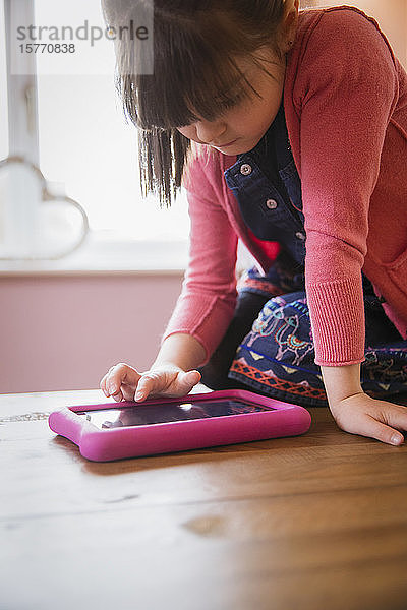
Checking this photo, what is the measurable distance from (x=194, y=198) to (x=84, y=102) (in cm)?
84

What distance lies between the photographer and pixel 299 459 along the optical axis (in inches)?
25.8

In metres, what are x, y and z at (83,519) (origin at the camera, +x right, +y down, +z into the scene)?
(-0.09, 0.16, 0.52)

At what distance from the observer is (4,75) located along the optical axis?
5.66 feet

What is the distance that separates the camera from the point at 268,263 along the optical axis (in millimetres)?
1117

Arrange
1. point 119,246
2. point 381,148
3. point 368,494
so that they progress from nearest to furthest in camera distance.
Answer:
point 368,494 → point 381,148 → point 119,246

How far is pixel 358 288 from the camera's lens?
2.56 feet

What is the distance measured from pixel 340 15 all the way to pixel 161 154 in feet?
0.92

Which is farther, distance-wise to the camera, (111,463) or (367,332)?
(367,332)

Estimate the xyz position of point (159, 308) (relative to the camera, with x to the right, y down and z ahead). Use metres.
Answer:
(-0.11, 0.01, 1.73)

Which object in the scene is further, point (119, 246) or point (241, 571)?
point (119, 246)

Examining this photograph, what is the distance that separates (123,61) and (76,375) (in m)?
1.08

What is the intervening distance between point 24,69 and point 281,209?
108cm

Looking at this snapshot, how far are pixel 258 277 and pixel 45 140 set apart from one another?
0.86m

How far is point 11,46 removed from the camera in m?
1.73

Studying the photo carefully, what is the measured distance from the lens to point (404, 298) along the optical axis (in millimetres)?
916

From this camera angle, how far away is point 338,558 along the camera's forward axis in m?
0.43

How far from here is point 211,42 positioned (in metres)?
0.68

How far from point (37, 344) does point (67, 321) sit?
93 mm

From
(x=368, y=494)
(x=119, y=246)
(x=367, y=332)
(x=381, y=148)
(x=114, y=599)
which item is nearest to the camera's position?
(x=114, y=599)

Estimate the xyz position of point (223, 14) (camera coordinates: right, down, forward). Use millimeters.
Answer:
(21, -300, 696)

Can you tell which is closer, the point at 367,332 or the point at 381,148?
the point at 381,148

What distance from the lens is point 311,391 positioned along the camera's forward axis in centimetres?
98
